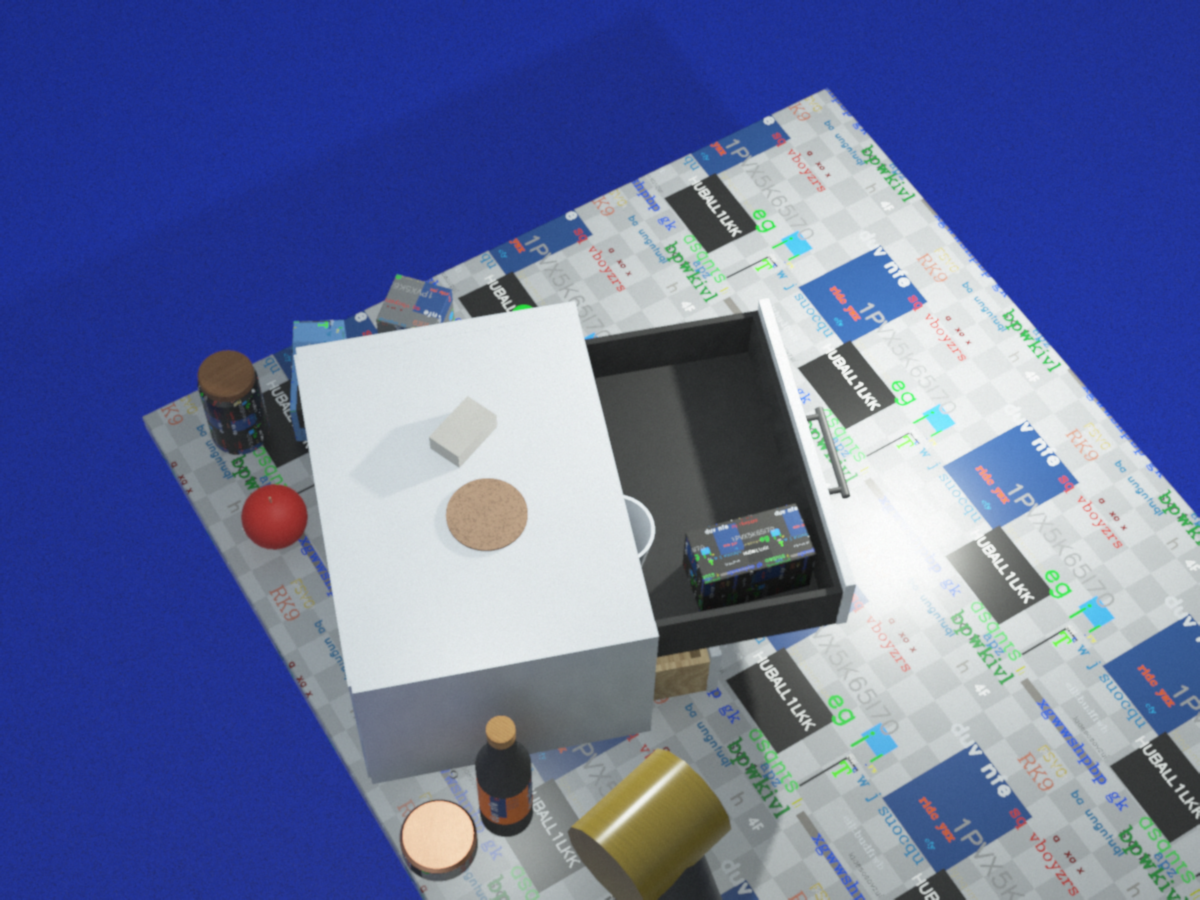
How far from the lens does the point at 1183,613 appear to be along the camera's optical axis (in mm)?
2474

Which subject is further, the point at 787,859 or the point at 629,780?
the point at 787,859

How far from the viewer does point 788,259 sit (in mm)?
2733

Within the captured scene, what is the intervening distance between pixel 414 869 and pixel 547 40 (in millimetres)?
2188

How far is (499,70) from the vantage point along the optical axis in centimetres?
403.0

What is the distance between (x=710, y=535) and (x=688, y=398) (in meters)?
0.237

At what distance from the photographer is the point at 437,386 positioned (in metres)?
2.332

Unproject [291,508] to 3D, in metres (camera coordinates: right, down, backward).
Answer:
(-0.363, 0.069, -2.457)

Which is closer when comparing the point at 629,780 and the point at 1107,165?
the point at 629,780

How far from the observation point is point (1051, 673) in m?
2.432

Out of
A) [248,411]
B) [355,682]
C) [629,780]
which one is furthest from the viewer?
[248,411]

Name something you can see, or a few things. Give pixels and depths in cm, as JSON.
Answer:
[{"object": "box", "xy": [748, 558], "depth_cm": 226.7}, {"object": "bottle", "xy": [504, 780], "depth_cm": 219.3}]

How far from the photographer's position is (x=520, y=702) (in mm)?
2246

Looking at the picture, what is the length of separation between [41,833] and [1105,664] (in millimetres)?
1688

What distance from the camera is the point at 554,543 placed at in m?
2.232

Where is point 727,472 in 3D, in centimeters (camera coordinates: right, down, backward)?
(14.7, 2.6, -240.9)

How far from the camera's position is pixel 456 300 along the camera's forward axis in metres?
2.693

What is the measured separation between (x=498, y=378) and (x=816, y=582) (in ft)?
1.386
